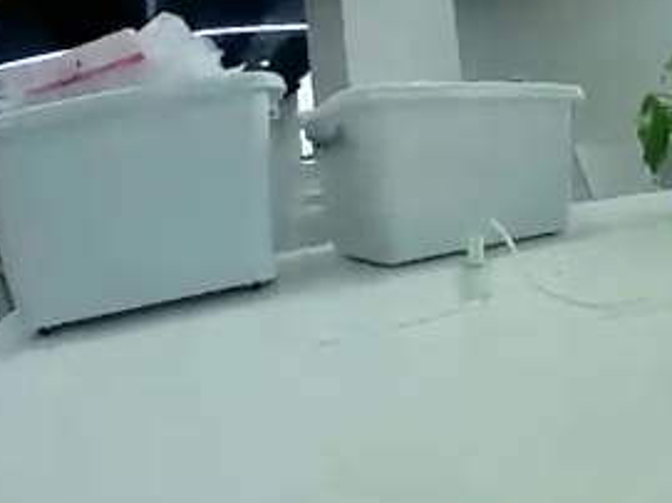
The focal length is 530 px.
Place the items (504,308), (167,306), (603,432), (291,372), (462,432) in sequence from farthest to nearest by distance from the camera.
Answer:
(167,306), (504,308), (291,372), (462,432), (603,432)

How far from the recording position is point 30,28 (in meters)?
4.015

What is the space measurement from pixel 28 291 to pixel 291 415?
18.87 inches

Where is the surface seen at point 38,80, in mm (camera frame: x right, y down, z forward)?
(-426, -234, 616)

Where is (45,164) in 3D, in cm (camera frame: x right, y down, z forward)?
(-36.4, -10.6, 56.9)

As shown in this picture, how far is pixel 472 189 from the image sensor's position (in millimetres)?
724

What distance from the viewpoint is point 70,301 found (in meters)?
0.616

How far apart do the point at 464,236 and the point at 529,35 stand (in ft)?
10.774

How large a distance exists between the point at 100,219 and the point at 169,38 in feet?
0.773

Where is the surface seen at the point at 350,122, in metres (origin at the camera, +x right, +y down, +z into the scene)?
(0.017, -0.173, 0.689)

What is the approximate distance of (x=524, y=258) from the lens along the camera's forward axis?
0.644 meters

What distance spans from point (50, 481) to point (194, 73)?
0.526 m

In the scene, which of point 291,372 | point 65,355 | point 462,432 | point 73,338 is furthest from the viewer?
point 73,338

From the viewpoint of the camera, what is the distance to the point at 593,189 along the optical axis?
1.334 metres

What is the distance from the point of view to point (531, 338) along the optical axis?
0.358 meters

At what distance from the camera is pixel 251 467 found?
248 mm

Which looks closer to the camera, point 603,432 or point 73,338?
point 603,432

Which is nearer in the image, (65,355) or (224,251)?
(65,355)

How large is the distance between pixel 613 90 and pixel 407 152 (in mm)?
2733

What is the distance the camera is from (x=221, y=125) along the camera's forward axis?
0.632 meters

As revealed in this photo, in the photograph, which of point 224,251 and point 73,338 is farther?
point 224,251

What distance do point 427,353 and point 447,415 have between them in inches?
4.02

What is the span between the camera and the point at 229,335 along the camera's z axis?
49.6 cm
